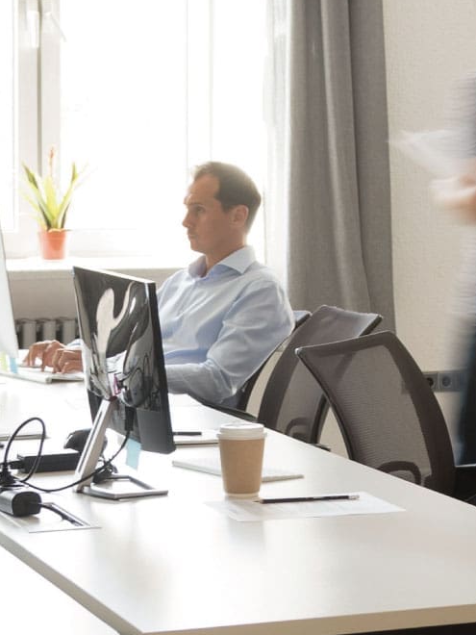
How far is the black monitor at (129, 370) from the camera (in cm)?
232.0
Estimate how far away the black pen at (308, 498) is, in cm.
224.8
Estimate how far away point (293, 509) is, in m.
2.188
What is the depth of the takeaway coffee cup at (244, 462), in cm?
225.8
